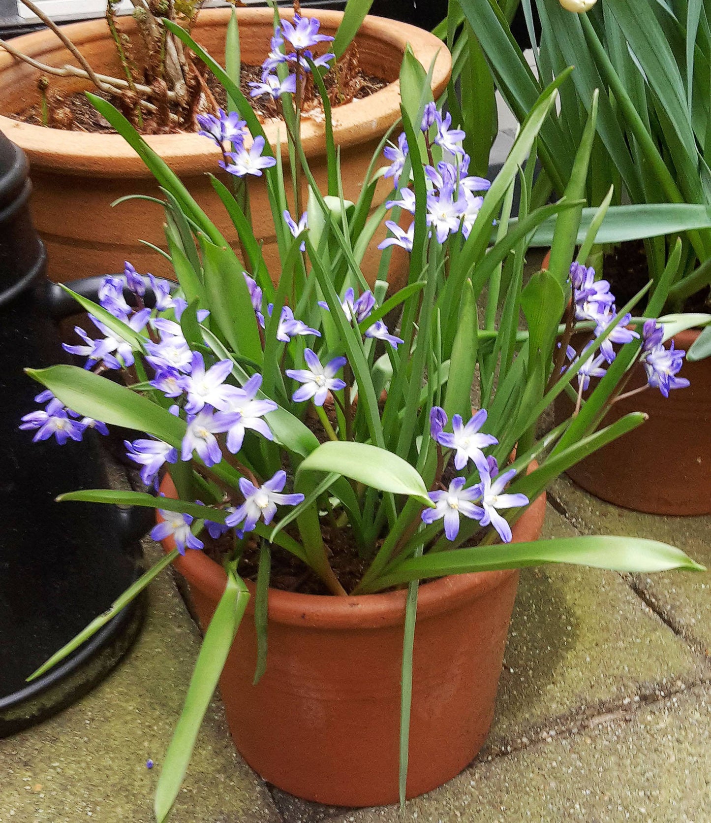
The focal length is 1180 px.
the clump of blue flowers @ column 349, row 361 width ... 30.9 cm.
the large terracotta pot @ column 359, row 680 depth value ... 58.2 cm.
